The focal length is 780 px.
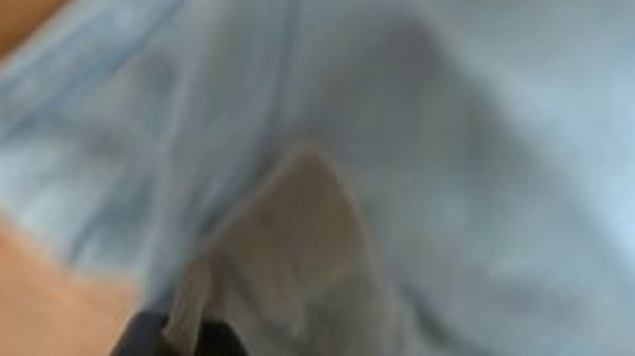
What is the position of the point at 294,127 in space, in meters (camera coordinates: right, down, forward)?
(-0.005, -0.011, 0.165)

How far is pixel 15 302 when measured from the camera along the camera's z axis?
21.2 centimetres

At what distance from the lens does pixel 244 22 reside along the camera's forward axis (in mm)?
156

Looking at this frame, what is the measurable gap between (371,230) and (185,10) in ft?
0.203

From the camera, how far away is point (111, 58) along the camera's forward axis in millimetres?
165

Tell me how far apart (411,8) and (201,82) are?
0.046 metres

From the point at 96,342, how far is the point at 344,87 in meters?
0.106

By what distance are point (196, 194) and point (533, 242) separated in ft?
0.229

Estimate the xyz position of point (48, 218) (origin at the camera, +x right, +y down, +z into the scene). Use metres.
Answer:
(-0.063, 0.010, 0.177)

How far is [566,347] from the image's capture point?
0.578 ft

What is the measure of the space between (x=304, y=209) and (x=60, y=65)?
6.2 centimetres

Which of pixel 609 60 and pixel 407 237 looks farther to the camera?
pixel 407 237

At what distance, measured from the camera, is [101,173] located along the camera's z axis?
173 millimetres

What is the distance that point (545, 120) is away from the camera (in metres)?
0.155

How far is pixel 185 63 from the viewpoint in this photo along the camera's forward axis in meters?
0.162

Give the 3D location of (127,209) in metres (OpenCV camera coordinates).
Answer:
(-0.044, 0.007, 0.176)

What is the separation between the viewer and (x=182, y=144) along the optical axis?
169 millimetres

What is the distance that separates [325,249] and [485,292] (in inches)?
1.34

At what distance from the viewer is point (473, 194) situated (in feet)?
0.543
